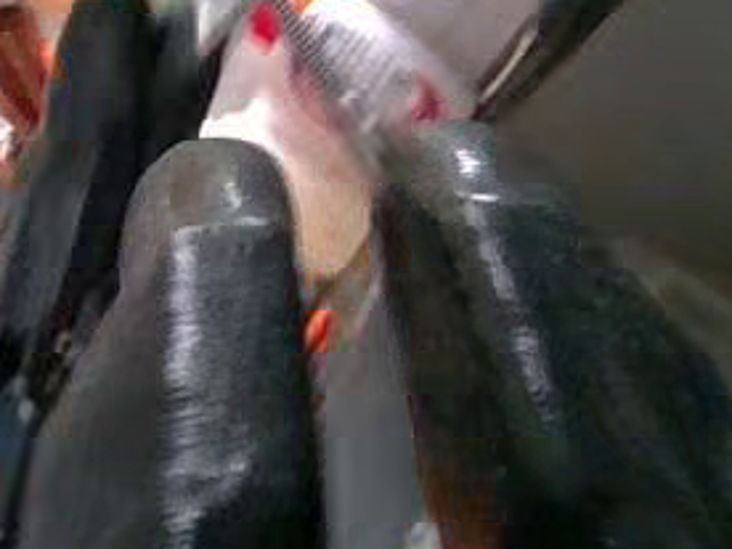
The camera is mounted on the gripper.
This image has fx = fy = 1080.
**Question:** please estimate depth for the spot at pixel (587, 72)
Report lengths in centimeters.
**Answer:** 58.9

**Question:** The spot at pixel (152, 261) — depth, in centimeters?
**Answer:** 7.3

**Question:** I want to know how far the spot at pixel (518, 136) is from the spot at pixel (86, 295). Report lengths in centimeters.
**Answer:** 45.5

